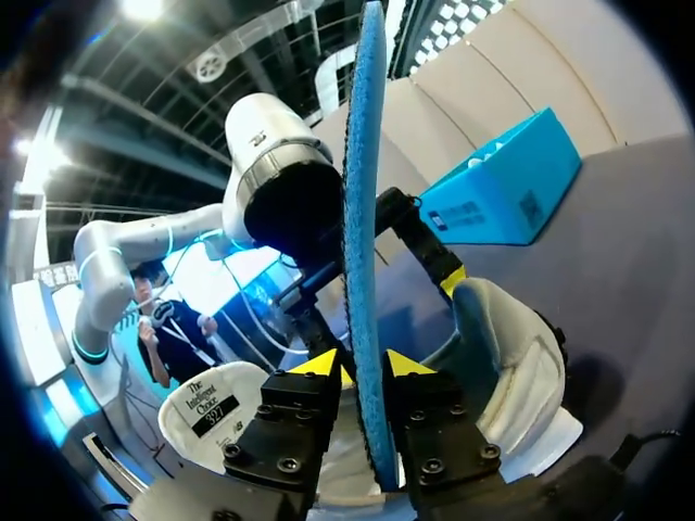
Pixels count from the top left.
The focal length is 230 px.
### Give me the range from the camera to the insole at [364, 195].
0.066 m

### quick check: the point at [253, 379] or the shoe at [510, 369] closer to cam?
the shoe at [510, 369]

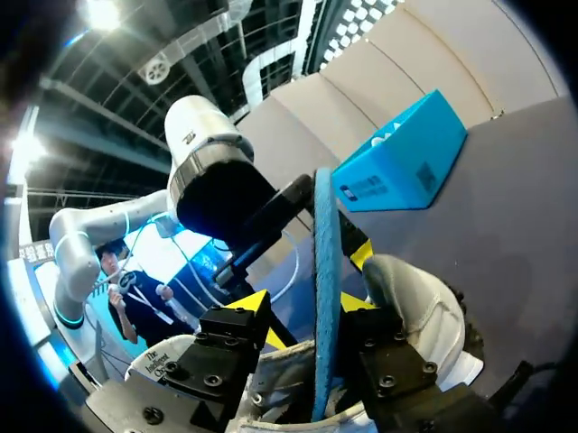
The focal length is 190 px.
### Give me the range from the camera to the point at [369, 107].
1.826 m

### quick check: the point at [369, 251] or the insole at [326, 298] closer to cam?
the insole at [326, 298]

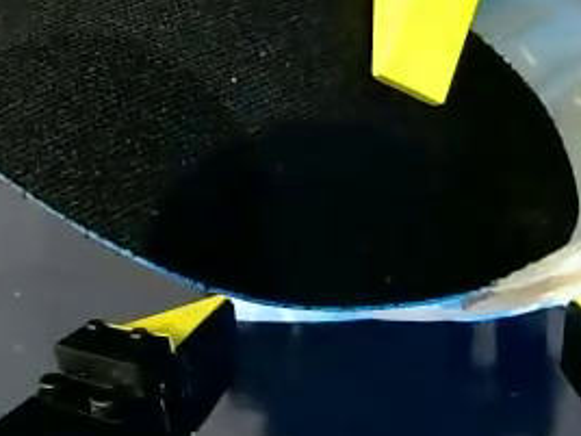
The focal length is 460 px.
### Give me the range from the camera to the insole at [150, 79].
0.067 m

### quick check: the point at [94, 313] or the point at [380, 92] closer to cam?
the point at [380, 92]

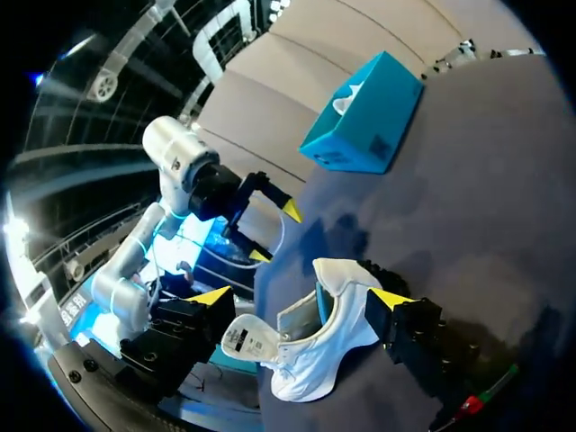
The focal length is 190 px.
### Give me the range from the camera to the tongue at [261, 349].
0.213 m

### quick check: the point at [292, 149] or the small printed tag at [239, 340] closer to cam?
the small printed tag at [239, 340]

